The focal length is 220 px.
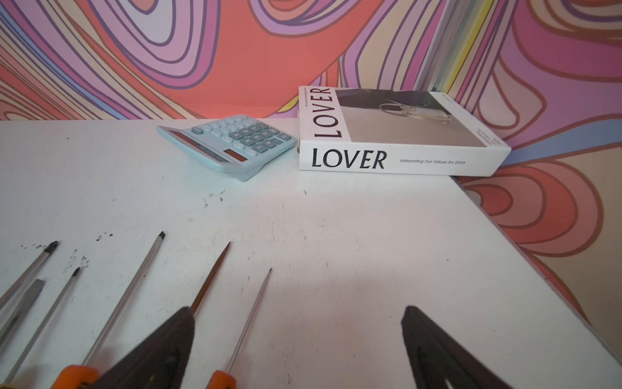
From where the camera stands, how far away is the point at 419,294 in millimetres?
186

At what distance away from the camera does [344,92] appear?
37.9cm

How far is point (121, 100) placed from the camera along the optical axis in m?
0.382

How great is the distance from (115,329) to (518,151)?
18.06 inches

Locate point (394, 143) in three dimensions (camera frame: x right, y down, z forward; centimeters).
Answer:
(11.4, -6.0, 27.4)

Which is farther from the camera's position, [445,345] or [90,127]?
[90,127]

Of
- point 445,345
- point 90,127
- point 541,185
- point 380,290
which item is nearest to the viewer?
point 445,345

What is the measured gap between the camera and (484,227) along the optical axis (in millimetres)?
245

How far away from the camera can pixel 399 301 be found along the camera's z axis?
18.1 centimetres

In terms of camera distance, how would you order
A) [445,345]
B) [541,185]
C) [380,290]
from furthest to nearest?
[541,185]
[380,290]
[445,345]

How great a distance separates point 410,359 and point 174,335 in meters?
0.093

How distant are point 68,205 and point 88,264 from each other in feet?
0.283

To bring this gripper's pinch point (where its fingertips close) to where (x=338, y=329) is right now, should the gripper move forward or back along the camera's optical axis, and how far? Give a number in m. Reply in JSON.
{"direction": "forward", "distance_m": 0.069}

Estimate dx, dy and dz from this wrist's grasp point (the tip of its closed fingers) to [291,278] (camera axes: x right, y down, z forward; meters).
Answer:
(-0.011, 0.017, 0.093)

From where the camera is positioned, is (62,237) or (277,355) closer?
(277,355)

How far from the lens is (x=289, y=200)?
0.252 metres

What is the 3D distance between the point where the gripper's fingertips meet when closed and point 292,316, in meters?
0.082

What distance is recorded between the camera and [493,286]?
19.7 centimetres

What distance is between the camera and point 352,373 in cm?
14.6

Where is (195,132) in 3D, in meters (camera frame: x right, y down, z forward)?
(-0.147, -0.079, 0.296)

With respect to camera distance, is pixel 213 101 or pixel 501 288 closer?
pixel 501 288

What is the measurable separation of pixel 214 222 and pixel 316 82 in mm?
304

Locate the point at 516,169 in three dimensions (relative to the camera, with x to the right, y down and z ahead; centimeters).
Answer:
(28.3, -3.1, 28.8)

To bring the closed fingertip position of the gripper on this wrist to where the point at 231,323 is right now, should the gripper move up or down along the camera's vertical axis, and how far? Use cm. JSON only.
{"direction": "down", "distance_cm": 3.8}

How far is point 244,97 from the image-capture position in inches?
15.82

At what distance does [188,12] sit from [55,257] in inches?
13.07

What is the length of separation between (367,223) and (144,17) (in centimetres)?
41.5
